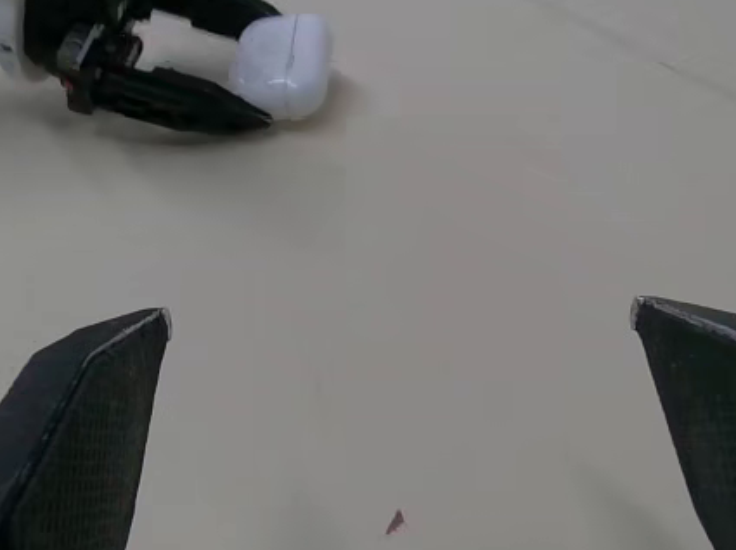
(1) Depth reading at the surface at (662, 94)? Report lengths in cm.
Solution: 28.4
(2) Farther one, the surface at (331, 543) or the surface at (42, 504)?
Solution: surface at (331, 543)
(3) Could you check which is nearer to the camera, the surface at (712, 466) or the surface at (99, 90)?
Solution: surface at (712, 466)
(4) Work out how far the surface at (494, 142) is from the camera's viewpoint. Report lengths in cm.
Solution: 27.2
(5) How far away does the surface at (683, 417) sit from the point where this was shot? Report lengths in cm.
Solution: 9.1
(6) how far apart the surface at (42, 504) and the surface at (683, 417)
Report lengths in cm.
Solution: 7.8
